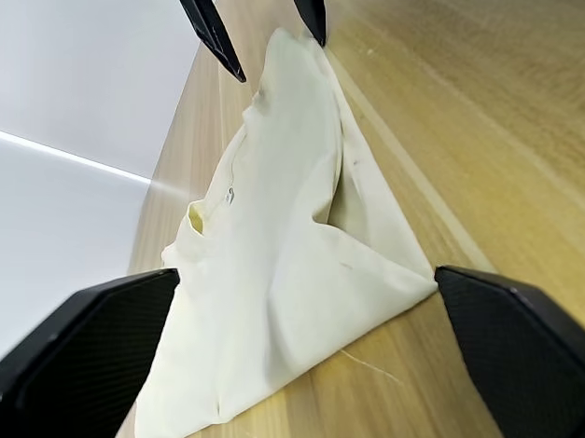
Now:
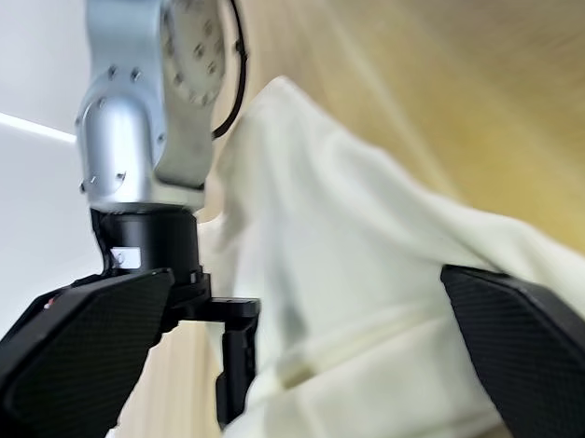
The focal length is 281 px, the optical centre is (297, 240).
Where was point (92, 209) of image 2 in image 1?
moved
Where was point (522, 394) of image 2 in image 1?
on the gripper
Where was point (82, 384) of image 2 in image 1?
on the gripper
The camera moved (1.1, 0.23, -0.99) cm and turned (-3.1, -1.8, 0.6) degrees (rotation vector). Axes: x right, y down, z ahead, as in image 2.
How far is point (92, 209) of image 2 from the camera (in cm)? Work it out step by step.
In image 1: it moved, so can't triangulate
Depth by eye: about 15.5 cm
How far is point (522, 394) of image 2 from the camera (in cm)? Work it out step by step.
In image 1: it moves with the camera, so can't triangulate
Depth by eye: about 6.1 cm
